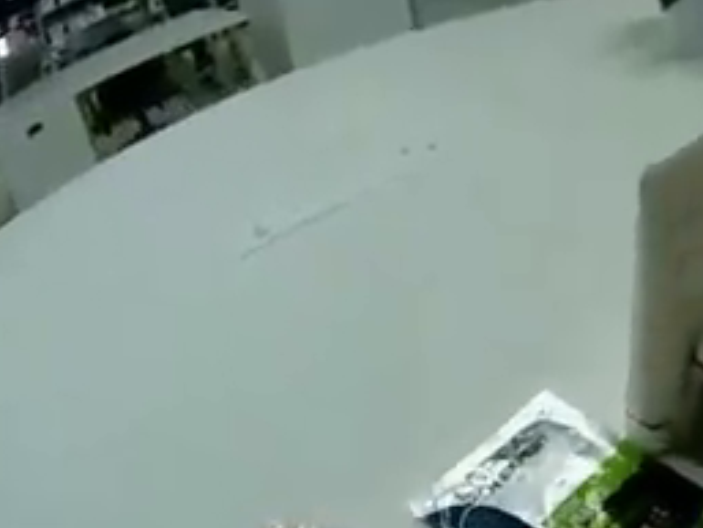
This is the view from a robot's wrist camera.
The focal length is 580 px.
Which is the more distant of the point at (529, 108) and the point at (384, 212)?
the point at (529, 108)
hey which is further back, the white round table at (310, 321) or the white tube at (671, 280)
the white round table
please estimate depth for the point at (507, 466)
approximately 30.9 centimetres
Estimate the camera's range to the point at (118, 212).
approximately 79.7 centimetres
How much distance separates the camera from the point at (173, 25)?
approximately 280.1 centimetres
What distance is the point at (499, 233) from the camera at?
approximately 50.1 centimetres
